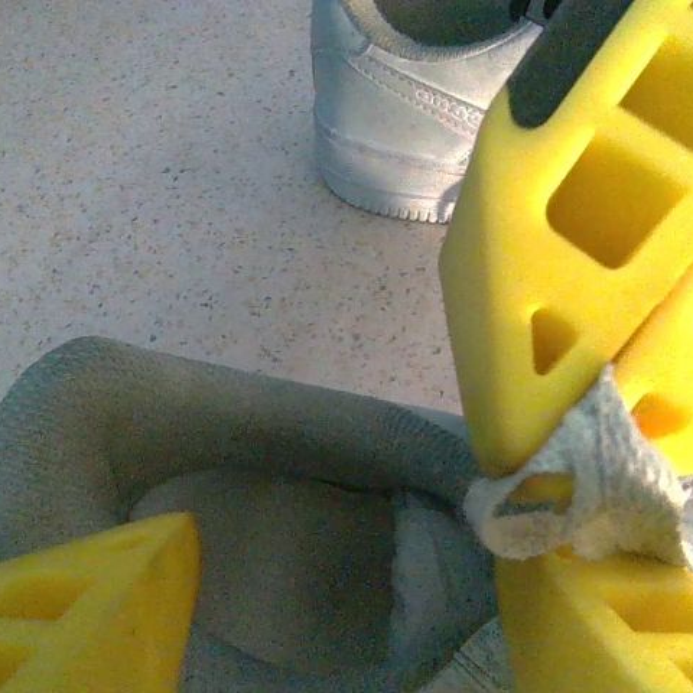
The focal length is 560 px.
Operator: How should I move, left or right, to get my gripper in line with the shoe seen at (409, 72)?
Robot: right
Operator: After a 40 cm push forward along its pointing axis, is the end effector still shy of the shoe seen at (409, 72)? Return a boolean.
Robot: false
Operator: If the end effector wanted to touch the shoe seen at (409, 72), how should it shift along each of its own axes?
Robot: 2.2 cm right, then 6.9 cm up, then 17.2 cm forward
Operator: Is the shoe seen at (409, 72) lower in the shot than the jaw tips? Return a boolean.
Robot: false
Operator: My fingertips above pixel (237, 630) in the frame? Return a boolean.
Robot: true
